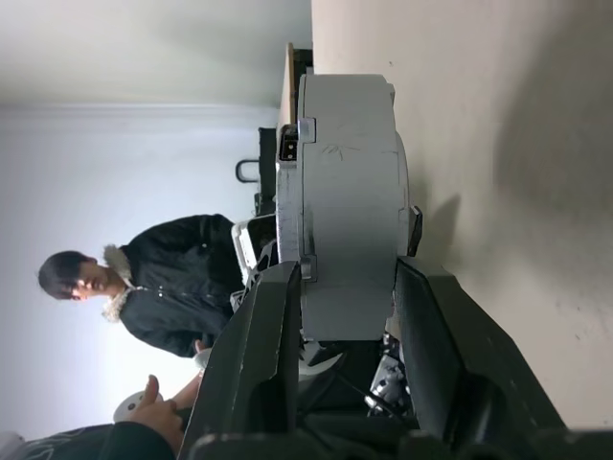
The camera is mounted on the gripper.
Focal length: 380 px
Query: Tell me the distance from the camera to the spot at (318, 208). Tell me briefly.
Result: Roughly 95mm.
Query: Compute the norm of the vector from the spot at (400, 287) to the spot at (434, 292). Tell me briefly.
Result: Approximately 19mm.
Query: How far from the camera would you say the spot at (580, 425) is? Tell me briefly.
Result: Around 128mm.
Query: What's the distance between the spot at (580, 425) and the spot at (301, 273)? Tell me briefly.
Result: ~114mm
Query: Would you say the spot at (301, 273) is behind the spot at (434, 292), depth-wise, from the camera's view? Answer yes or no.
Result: Yes.
